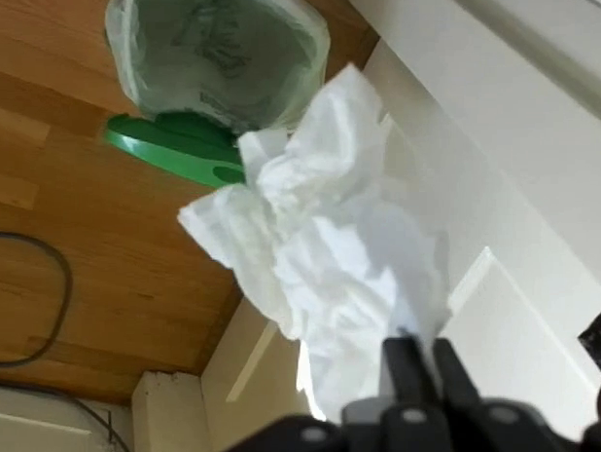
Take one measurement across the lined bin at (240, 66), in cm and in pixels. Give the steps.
Actual size ≈ 28.0 cm
Edges: (118, 72), (325, 72)
Size in the image = 325 - 118 = 207 px
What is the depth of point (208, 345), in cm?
158.9
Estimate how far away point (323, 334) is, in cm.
18.1
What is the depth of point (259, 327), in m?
1.426
